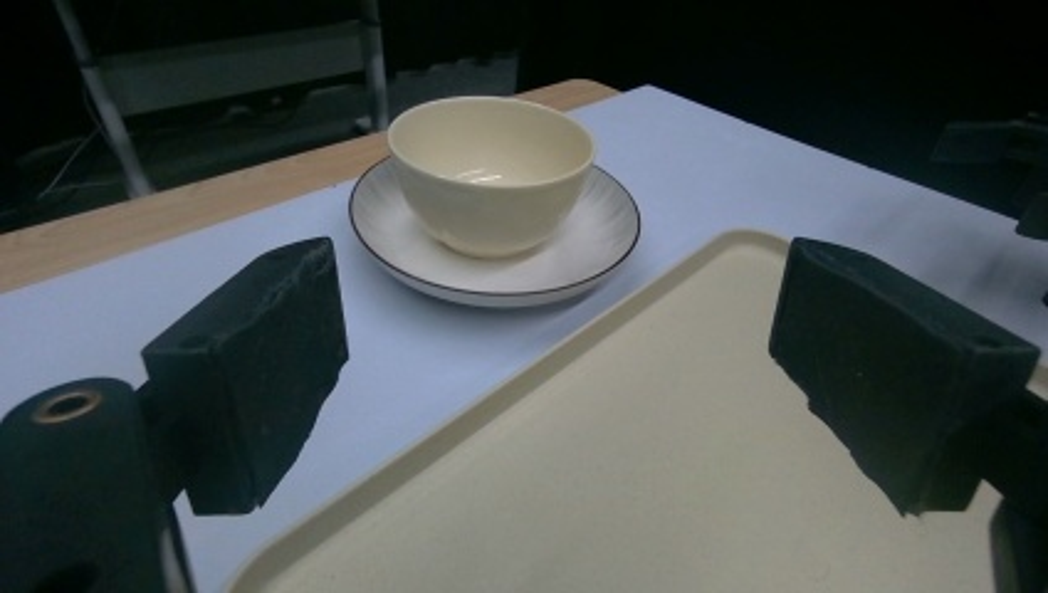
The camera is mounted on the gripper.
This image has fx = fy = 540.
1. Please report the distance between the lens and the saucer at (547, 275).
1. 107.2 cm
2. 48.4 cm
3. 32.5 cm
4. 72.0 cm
3. 32.5 cm
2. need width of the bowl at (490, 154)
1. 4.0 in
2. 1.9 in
1. 4.0 in
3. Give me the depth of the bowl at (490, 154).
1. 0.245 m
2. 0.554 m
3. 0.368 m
3. 0.368 m
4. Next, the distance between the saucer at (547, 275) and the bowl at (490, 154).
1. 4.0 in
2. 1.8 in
1. 4.0 in
